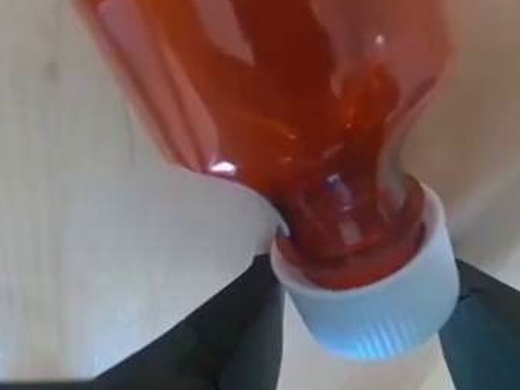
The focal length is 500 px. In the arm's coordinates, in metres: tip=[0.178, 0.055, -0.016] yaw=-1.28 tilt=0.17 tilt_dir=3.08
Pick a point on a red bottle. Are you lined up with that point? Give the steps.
Red bottle: pixel (268, 26)
Going straight down, the gripper lands at: (352, 288)
Offset right in the picture ≈ -0.015 m
Offset up in the picture ≈ 0.058 m
Picture right, in the arm's axes = (cos(yaw), sin(yaw)) = (cos(-1.28), sin(-1.28)) = (0.287, -0.958)
Picture up, in the arm's axes = (-sin(yaw), cos(yaw)) = (0.958, 0.287)
Move = offset right × picture right + offset up × picture up = -0.015 × (0.287, -0.958) + 0.058 × (0.958, 0.287) = (0.051, 0.031) m
Goal = tip + move = (0.178, 0.055) + (0.051, 0.031) = (0.229, 0.086) m
Distance to move = √(0.051² + 0.031²) = 0.060 m
Lined up (within 0.02 m)? 0.060 ≥ 0.02, so no
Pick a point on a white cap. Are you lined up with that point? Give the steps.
White cap: pixel (373, 320)
Going straight down, the gripper lands at: (352, 288)
Offset right in the picture ≈ 0.002 m
Offset up in the picture ≈ 0.011 m (measured in the arm's xy plane; from this camera angle, the point appears below the landing spot)
Picture right, in the arm's axes = (cos(yaw), sin(yaw)) = (cos(-1.28), sin(-1.28)) = (0.287, -0.958)
Picture up, in the arm's axes = (-sin(yaw), cos(yaw)) = (0.958, 0.287)
Move = offset right × picture right + offset up × picture up = 0.002 × (0.287, -0.958) + 0.011 × (0.958, 0.287) = (0.011, 0.001) m
Goal = tip + move = (0.178, 0.055) + (0.011, 0.001) = (0.189, 0.056) m
Distance to move = √(0.011² + 0.001²) = 0.011 m
Lined up (within 0.02 m)? 0.011 < 0.02, so yes
